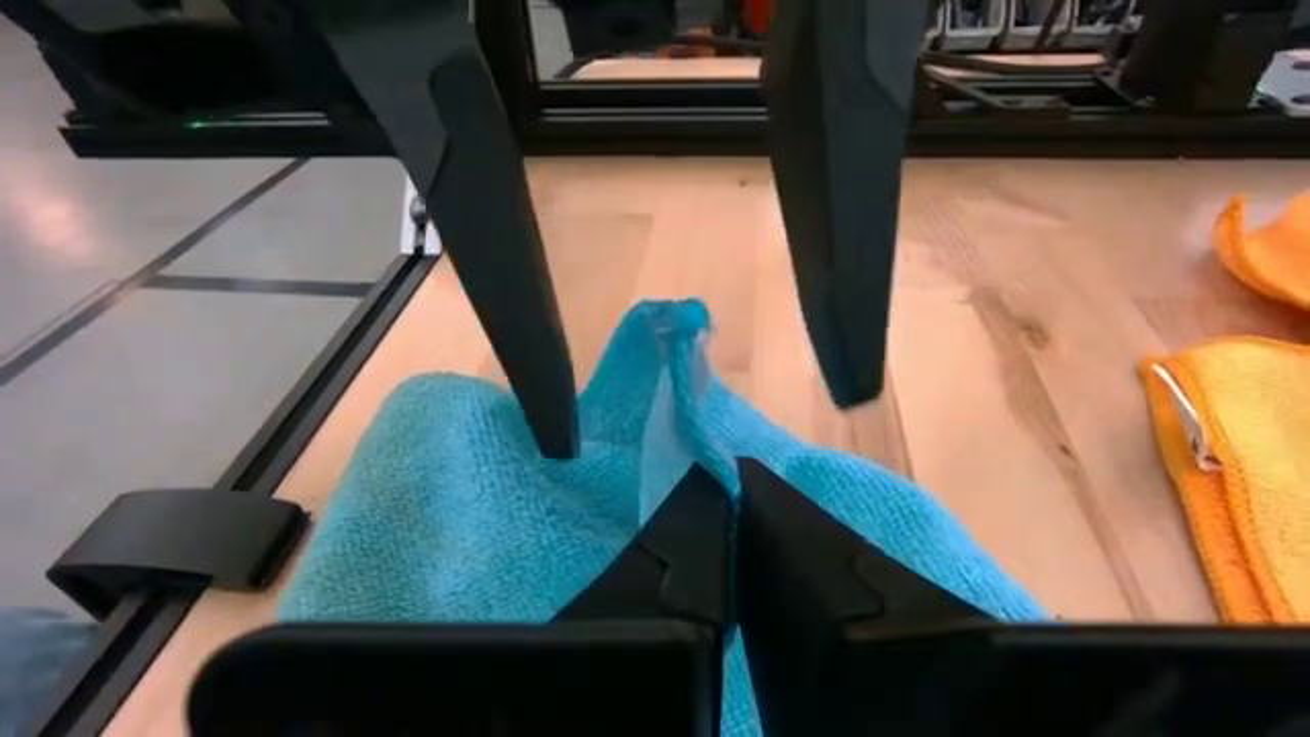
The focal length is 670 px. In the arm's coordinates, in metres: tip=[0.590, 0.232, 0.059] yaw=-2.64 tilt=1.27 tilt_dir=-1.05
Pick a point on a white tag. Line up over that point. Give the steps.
White tag: pixel (1194, 428)
Going straight down, the gripper lands at: (726, 670)
Gap right in the picture: about 0.134 m
Gap up in the picture: about 0.059 m
Picture right, in the arm's axes = (cos(yaw), sin(yaw)) = (cos(-2.64), sin(-2.64)) = (-0.877, -0.481)
Picture up, in the arm's axes = (-sin(yaw), cos(yaw)) = (0.481, -0.877)
Move = gap right * picture right + gap up * picture up = 0.134 * (-0.877, -0.481) + 0.059 * (0.481, -0.877) = (-0.089, -0.116) m
New position = tip + move = (0.590, 0.232) + (-0.089, -0.116) = (0.501, 0.116) m
Length of the move = sqrt((-0.089)^2 + (-0.116)^2) = 0.146 m
Lined up before moving (within 0.02 m)? 0.146 >= 0.02, so no
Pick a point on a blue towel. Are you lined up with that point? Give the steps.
Blue towel: pixel (471, 531)
Going straight down, the gripper lands at: (726, 670)
Gap right in the picture: about -0.058 m
Gap up in the picture: about 0.026 m
Picture right, in the arm's axes = (cos(yaw), sin(yaw)) = (cos(-2.64), sin(-2.64)) = (-0.877, -0.481)
Picture up, in the arm's axes = (-sin(yaw), cos(yaw)) = (0.481, -0.877)
Move = gap right * picture right + gap up * picture up = -0.058 * (-0.877, -0.481) + 0.026 * (0.481, -0.877) = (0.063, 0.005) m
New position = tip + move = (0.590, 0.232) + (0.063, 0.005) = (0.653, 0.237) m
Length of the move = sqrt(0.063^2 + 0.005^2) = 0.063 m
Lined up (within 0.02 m)? 0.063 >= 0.02, so no
